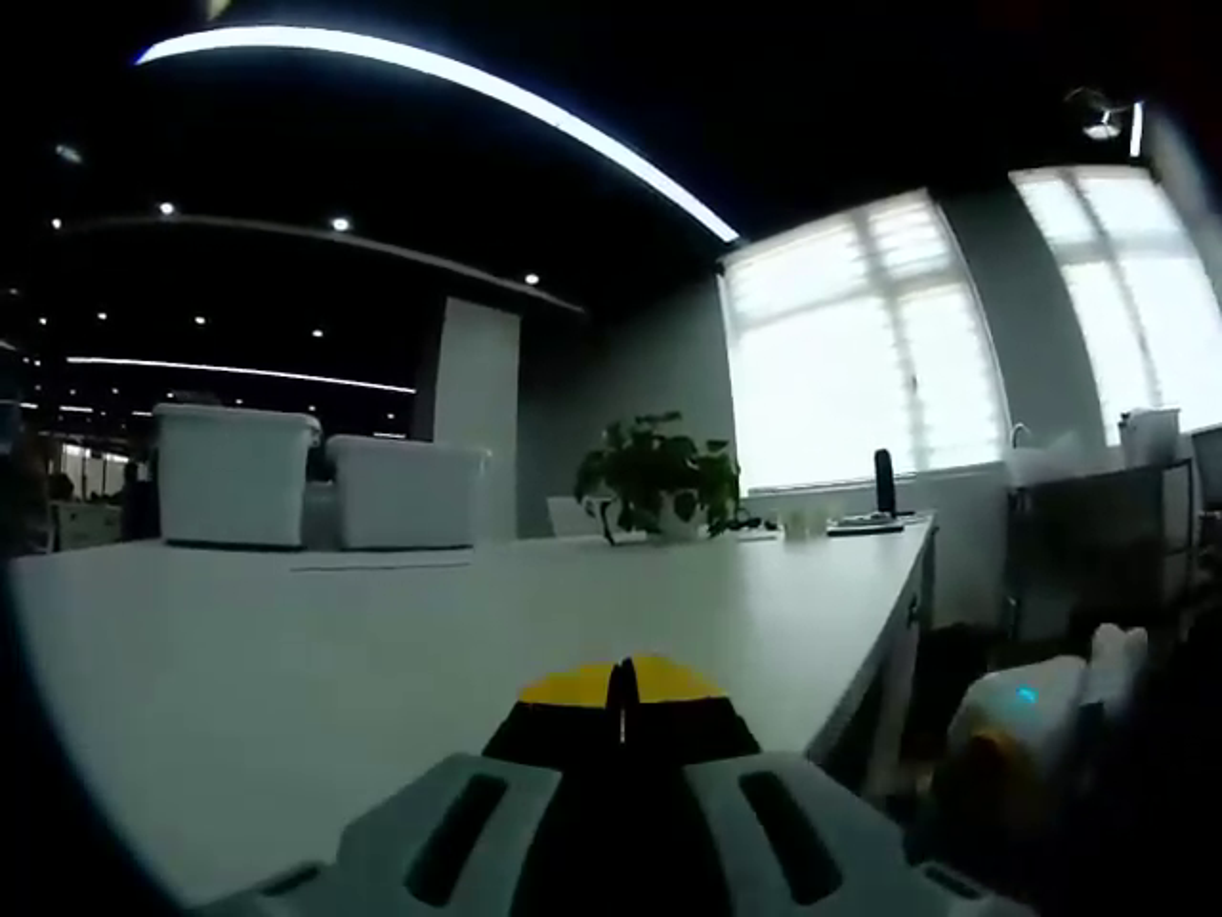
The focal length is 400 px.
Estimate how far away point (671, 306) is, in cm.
306.2
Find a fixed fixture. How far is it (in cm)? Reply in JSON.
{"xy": [569, 123], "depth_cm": 137.4}
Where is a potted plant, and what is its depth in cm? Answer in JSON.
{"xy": [669, 482], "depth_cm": 94.2}
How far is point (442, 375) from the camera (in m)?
2.903
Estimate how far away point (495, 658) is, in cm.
19.2
